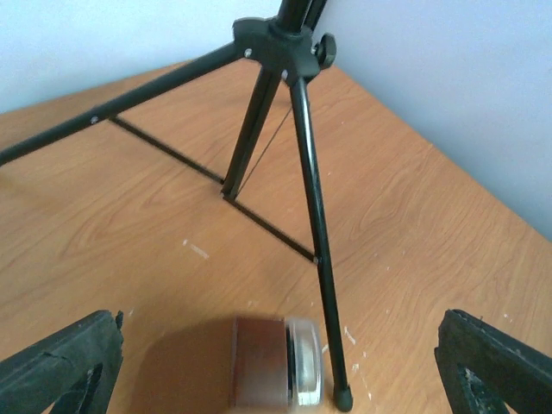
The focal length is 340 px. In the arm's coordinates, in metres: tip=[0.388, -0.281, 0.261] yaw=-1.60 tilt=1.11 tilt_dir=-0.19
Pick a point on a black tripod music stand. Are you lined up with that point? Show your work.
Black tripod music stand: pixel (279, 42)
Going straight down, the gripper lands at: (238, 368)
Offset right in the picture ≈ 0.007 m
Offset up in the picture ≈ 0.200 m
Picture right, in the arm's axes = (cos(yaw), sin(yaw)) = (cos(-1.60), sin(-1.60)) = (-0.029, -1.000)
Picture up, in the arm's axes = (-sin(yaw), cos(yaw)) = (1.000, -0.029)
Move = offset right · picture right + offset up · picture up = 0.007 · (-0.029, -1.000) + 0.200 · (1.000, -0.029) = (0.200, -0.013) m
Target = tip + move = (0.388, -0.281) + (0.200, -0.013) = (0.588, -0.294) m
Distance to move = √(0.200² + (-0.013)²) = 0.200 m
Lined up (within 0.02 m)? 0.200 ≥ 0.02, so no
